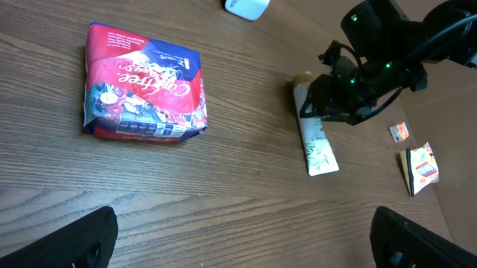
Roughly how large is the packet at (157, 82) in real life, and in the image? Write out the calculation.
True size ≈ 12.6 cm
Opposite edges: (86, 79), (202, 85)
Size in the image = √((202 - 86)² + (85 - 79)²) = 116 px
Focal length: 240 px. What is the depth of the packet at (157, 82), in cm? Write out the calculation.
Depth = focal length · true size / size in the image = 240 · 12.6 / 116 = 26.1 cm
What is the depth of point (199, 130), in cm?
29.0
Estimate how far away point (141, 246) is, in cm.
26.0
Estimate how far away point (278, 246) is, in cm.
36.4
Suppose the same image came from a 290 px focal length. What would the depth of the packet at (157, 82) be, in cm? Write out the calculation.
Depth = focal length · true size / size in the image = 290 · 12.6 / 116 = 31.5 cm
